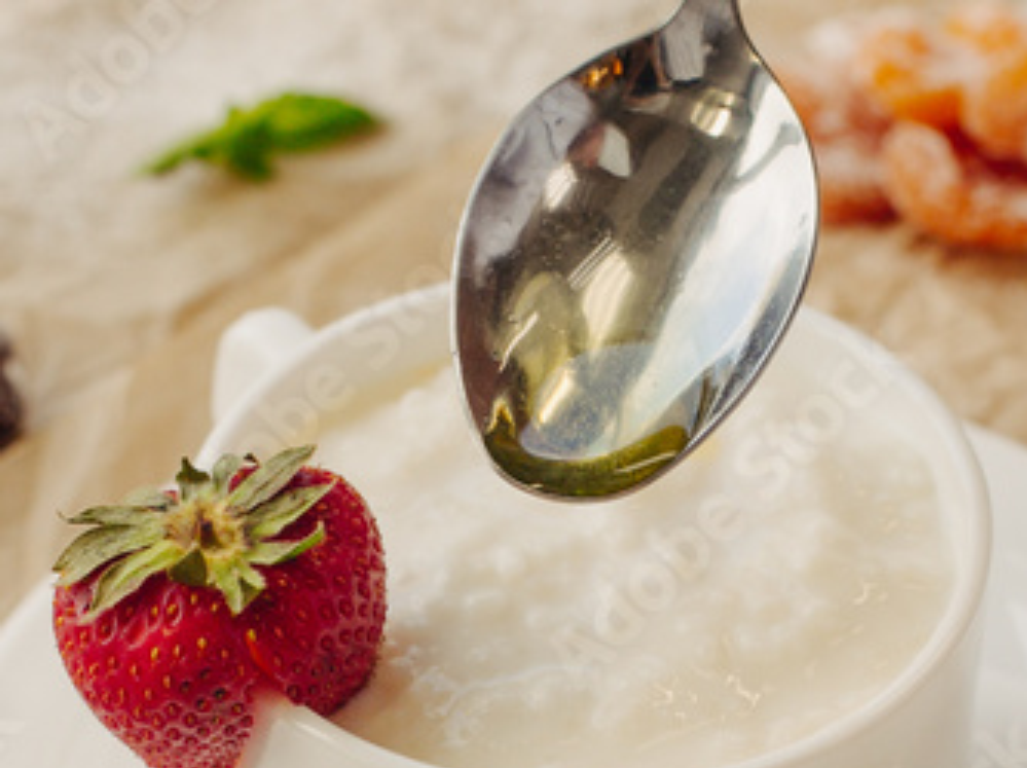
Operator: depth from camera for the strawberry
Robot: 338 mm
Operator: Seen from the camera, which is farther off, point (x=920, y=87) or point (x=393, y=362)?
Robot: Point (x=920, y=87)
Operator: Please report the distance between the lens and point (x=183, y=7).
Robot: 608 mm
Operator: i need the depth for point (x=383, y=245)
Robot: 553 mm
Operator: Q: distance between the strawberry at (x=220, y=609) and point (x=183, y=7)?
Robot: 309 mm
